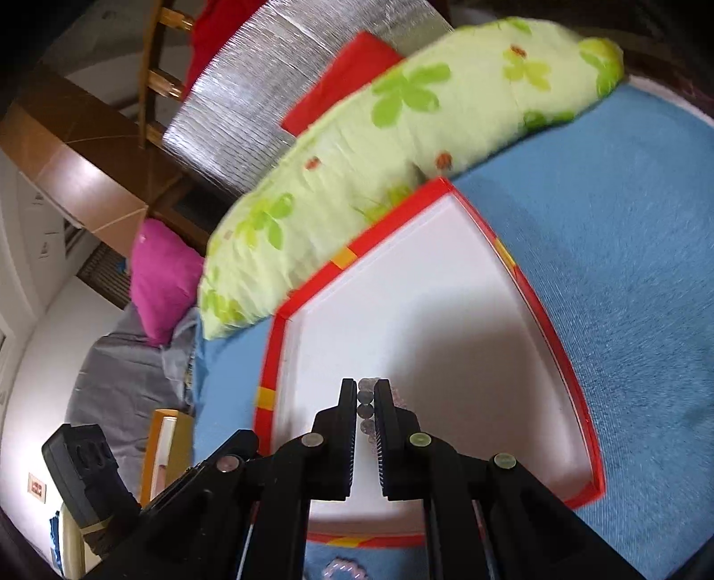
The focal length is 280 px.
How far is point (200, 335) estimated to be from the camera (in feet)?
2.141

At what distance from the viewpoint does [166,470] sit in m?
0.429

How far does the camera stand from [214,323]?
1.502 ft

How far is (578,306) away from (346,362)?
0.612ft

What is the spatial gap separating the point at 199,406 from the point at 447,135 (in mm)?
700

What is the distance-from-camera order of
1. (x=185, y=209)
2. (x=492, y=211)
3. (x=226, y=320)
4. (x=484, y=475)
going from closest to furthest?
(x=484, y=475), (x=492, y=211), (x=226, y=320), (x=185, y=209)

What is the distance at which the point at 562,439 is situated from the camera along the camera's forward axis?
0.097m

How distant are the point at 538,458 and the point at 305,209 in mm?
315

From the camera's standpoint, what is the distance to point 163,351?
68.9 centimetres

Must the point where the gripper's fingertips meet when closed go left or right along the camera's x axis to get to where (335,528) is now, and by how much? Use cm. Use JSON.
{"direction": "left", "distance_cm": 2.1}

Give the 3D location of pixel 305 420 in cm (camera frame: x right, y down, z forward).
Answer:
(-5.3, 9.9, 23.9)

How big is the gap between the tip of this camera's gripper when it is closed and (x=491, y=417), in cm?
7.2

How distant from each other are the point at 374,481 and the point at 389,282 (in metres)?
0.167

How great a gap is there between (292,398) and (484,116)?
0.346m

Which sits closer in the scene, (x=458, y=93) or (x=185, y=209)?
(x=458, y=93)

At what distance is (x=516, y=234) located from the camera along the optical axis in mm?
178

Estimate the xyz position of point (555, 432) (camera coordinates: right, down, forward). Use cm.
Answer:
(9.5, 5.8, 10.1)

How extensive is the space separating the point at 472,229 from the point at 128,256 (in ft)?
4.222

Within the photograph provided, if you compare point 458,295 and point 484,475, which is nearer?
point 484,475

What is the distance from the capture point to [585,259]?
0.425 ft

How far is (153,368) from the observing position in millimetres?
701

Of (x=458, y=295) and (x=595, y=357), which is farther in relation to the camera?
(x=458, y=295)

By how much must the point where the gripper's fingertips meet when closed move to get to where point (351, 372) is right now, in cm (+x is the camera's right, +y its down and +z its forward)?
(-1.0, 1.2, 9.8)

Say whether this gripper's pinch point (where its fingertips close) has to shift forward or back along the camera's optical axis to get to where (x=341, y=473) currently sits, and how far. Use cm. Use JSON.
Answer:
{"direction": "back", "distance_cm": 6.0}

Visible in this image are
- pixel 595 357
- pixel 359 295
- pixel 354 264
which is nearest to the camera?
pixel 595 357

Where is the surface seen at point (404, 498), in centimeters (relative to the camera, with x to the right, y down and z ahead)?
(1.2, 5.2, 6.5)

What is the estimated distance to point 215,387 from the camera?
0.513 meters
